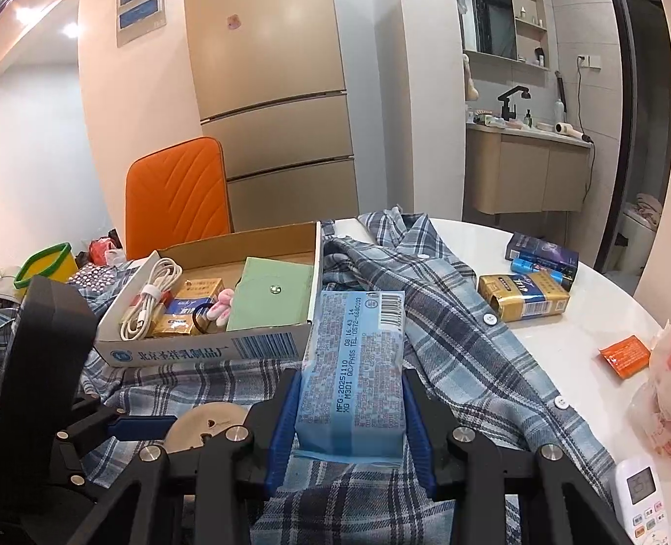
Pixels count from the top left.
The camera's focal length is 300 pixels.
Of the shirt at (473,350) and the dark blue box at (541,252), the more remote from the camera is the dark blue box.
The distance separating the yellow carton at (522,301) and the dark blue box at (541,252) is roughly 12.4 centimeters.
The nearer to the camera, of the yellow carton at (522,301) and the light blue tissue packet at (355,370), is the light blue tissue packet.
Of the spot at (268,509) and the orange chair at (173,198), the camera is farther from the orange chair at (173,198).
